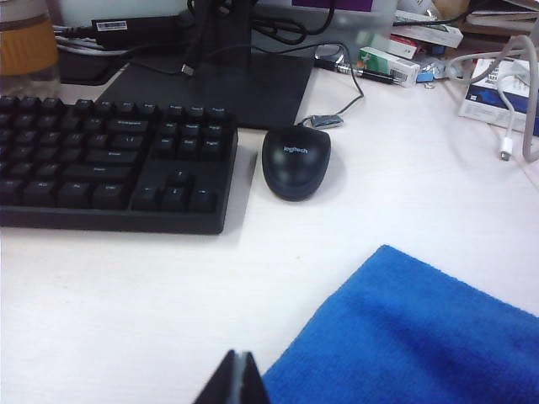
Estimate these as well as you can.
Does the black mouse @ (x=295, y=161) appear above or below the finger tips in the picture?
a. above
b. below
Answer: a
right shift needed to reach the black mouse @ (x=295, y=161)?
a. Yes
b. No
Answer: a
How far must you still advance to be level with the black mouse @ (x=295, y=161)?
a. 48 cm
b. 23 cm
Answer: b
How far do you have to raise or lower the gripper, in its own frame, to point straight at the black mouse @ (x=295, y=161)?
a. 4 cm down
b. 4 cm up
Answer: a
